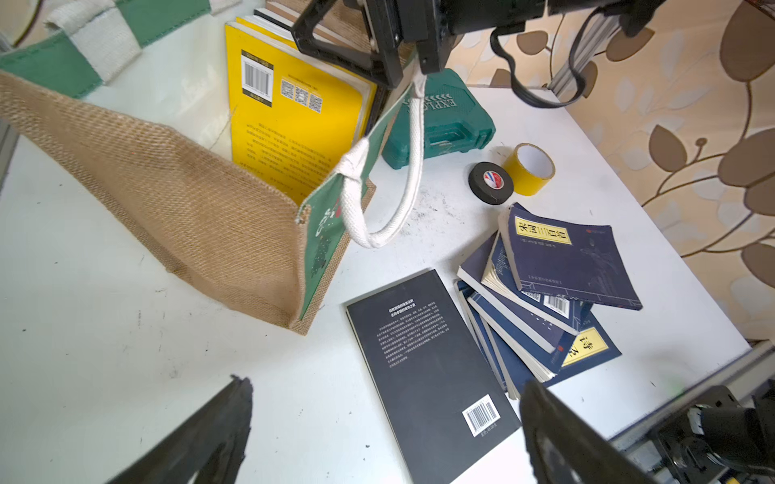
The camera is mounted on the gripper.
What's the lateral misalignment of the canvas bag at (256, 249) relative to the jaws?
Answer: left by 87 mm
Wrist camera view: which way, up or down, to aim the gripper at the black book at (448, 407)?
Answer: down
Do I correct left or right to get aligned with the black book at (448, 407)?
Answer: right
If the gripper were to line up with the navy book at (563, 256), would it shift left or right?
Answer: right
From the fingertips, how far forward (along the gripper axis) is the black book at (448, 407)?
Answer: 145 mm
what's the forward distance to the navy book at (563, 256) from the fingertips along the tool axis
Answer: 282 mm
